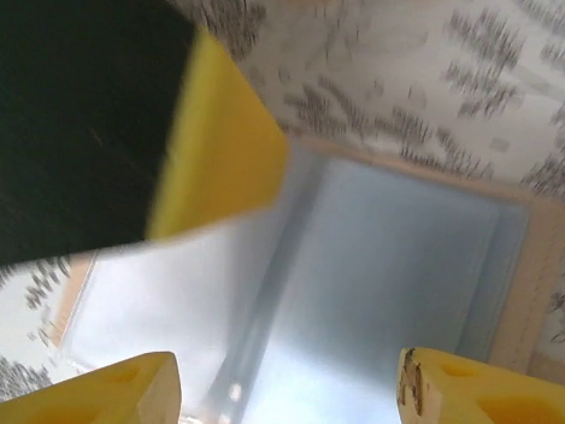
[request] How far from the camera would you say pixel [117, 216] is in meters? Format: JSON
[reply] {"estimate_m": 0.07}
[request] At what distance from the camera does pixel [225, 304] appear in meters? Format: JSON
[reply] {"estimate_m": 0.16}
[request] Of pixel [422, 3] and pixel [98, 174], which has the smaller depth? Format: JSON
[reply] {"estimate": "pixel [98, 174]"}
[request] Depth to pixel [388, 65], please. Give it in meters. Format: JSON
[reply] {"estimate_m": 0.15}
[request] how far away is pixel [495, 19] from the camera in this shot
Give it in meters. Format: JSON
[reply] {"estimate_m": 0.14}
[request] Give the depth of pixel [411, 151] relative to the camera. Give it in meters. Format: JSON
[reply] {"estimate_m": 0.15}
